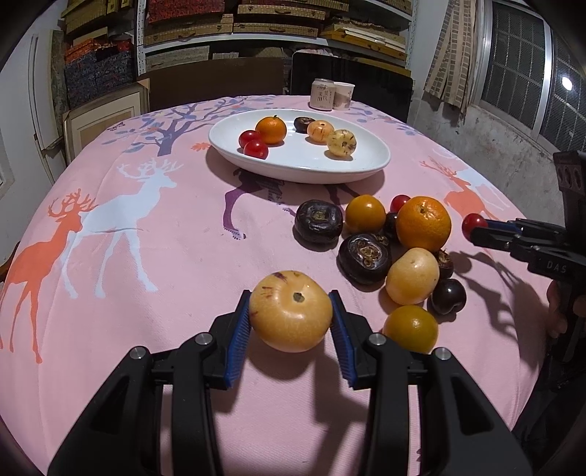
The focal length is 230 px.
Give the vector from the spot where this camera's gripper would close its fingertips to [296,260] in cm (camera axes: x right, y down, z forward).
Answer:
(0.5, -2.0, 4.4)

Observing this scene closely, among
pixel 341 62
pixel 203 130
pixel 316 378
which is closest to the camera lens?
pixel 316 378

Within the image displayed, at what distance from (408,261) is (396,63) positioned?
6.318 ft

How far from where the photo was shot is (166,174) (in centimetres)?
25.2

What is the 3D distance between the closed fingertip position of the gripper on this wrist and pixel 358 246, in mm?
68

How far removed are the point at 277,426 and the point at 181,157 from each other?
330 mm

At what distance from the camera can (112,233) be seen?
0.556 ft

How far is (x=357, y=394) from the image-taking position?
104 millimetres

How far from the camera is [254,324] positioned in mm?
97

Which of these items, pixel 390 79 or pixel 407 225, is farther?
pixel 390 79

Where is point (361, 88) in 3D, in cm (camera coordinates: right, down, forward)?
(49.2, -104.6, 123.1)

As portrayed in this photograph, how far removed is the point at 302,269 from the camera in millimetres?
168

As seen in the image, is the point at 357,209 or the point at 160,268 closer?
the point at 160,268

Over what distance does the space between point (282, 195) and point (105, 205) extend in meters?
0.211

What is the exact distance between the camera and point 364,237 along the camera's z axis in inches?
6.63

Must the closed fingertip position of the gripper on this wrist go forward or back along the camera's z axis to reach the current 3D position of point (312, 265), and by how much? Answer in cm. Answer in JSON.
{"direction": "forward", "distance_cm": 4.1}

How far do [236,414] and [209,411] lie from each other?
0.064 m

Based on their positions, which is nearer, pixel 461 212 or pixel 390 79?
pixel 461 212

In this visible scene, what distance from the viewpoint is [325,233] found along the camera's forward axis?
17.6 centimetres

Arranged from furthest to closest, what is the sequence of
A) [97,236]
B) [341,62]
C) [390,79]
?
[390,79] > [341,62] > [97,236]

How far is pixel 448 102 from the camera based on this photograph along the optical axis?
3.332 ft

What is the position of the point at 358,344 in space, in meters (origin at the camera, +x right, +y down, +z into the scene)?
(0.025, 0.038, 0.074)

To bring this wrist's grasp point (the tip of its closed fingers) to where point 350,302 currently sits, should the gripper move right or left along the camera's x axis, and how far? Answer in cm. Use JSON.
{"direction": "right", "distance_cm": 4.2}

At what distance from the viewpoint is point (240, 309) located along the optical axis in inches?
3.80

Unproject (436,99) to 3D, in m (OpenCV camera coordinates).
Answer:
(1.108, -1.069, 1.177)

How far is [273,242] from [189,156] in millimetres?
207

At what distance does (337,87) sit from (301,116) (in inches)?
10.22
